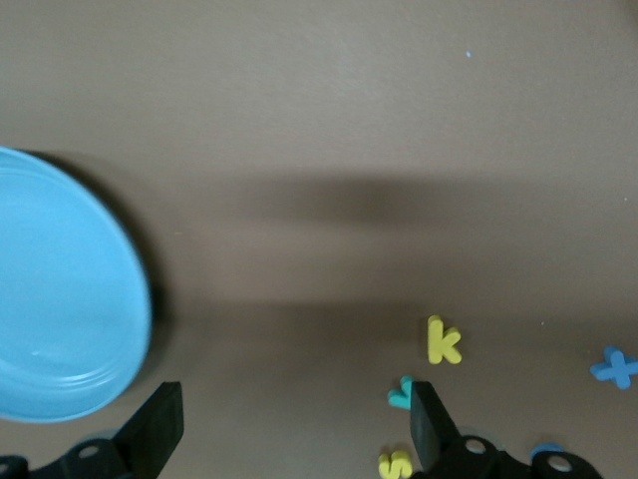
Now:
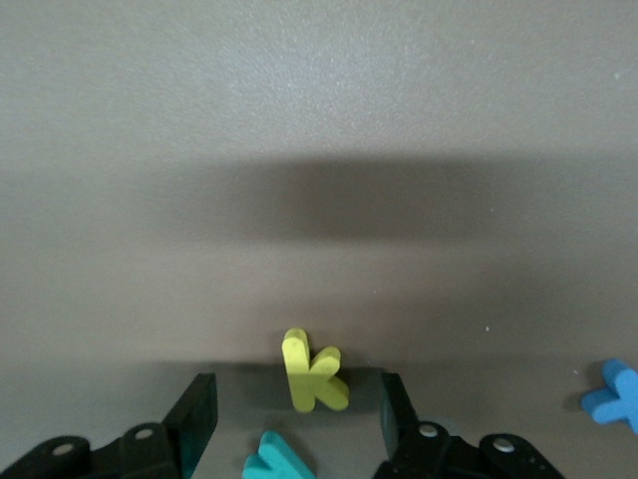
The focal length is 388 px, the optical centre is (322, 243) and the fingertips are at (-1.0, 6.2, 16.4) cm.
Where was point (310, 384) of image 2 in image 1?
[441, 346]
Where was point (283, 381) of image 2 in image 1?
[424, 343]
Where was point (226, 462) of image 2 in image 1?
[375, 395]
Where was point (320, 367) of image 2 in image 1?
[448, 338]
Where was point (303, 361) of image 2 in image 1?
[440, 334]
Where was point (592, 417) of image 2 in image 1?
[596, 377]
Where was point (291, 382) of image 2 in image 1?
[430, 345]
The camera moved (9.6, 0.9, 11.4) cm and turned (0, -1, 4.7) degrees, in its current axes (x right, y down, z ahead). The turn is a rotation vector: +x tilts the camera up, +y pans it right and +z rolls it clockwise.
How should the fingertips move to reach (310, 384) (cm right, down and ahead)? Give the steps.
Same point in image 1: (441, 346)
Lens distortion: small
Corrected for the turn = (441, 346) rotated by (0, 1, -4.7) degrees = (457, 336)
Disparity in x = 457 - 310 = 147 px
Pixels from centre = 457 - 322 = 135 px
Depth = (focal length * move right - pixels from centre * move ahead) / disparity = (388 * 9.6 - 135 * 11.4) / 147 = (3724.8 - 1539) / 147 = 2185.8 / 147 = 14.9 cm
Right of the camera = (x - centre x) * depth / focal length = (310 - 322) * 14.9 / 388 = -0.5 cm
Down from the camera = (y - centre y) * depth / focal length = (384 - 243) * 14.9 / 388 = 5.4 cm
Offset = (right, down, depth) - fingertips = (-0.5, 5.4, 14.9) - (-1.0, 6.2, 16.4) = (0.5, -0.8, -1.5) cm
Is that point where the fingertips would close? yes
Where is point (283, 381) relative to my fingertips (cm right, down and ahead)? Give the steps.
Same point in image 1: (424, 343)
Lens distortion: small
Corrected for the turn = (424, 343) rotated by (0, 1, -4.7) degrees = (439, 334)
Disparity in x = 439 - 283 = 156 px
Pixels from centre = 439 - 322 = 117 px
Depth = (focal length * move right - pixels from centre * move ahead) / disparity = (388 * 9.6 - 117 * 11.4) / 156 = (3724.8 - 1333.8) / 156 = 2391 / 156 = 15.3 cm
Right of the camera = (x - centre x) * depth / focal length = (283 - 322) * 15.3 / 388 = -1.5 cm
Down from the camera = (y - centre y) * depth / focal length = (381 - 243) * 15.3 / 388 = 5.4 cm
Offset = (right, down, depth) - fingertips = (-1.5, 5.4, 15.3) - (-1.0, 6.2, 16.4) = (-0.5, -0.8, -1.1) cm
Is that point where the fingertips would close? yes
